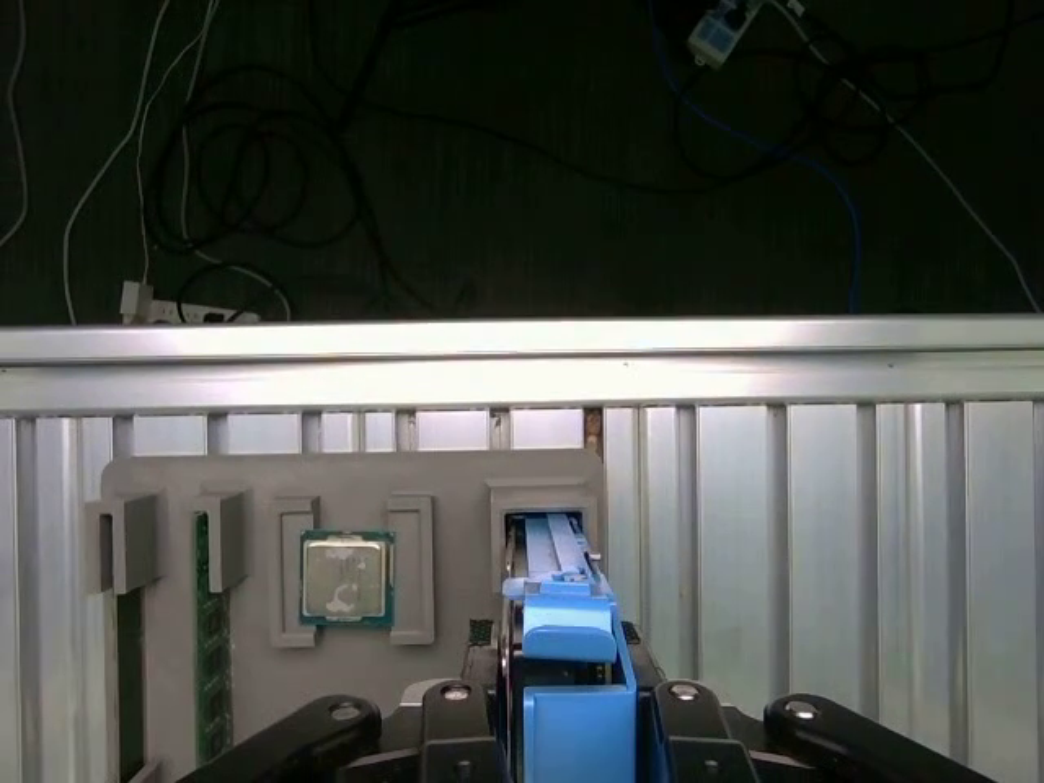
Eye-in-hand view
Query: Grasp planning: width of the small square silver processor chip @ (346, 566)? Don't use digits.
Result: Three centimetres
